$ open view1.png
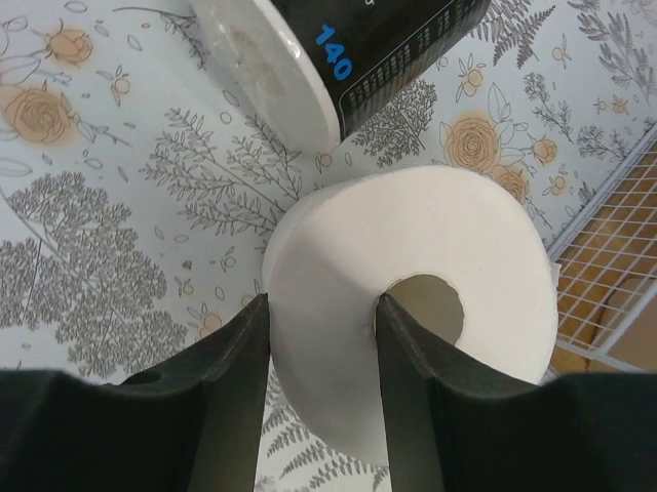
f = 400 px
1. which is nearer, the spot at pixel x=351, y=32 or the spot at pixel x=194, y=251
spot at pixel x=351, y=32
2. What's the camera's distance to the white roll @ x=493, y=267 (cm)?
14.5
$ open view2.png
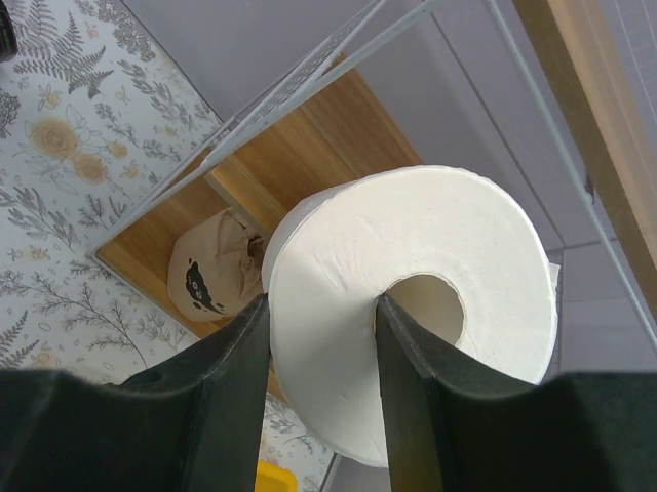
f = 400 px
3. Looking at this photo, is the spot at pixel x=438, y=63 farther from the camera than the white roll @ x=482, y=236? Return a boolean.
true
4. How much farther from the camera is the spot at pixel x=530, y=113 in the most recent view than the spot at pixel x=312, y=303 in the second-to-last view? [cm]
25.6
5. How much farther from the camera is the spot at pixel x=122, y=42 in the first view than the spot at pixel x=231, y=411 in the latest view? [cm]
13.4
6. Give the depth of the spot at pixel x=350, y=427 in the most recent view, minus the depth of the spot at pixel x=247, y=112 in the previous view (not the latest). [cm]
-8.5
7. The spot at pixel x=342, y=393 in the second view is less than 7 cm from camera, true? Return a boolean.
false
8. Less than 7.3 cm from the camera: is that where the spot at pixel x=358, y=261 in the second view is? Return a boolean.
false
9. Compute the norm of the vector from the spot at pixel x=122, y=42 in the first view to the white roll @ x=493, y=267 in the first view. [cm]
21.4
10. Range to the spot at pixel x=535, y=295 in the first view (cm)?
14.9
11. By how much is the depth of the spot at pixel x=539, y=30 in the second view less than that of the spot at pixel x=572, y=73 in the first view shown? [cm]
15.5
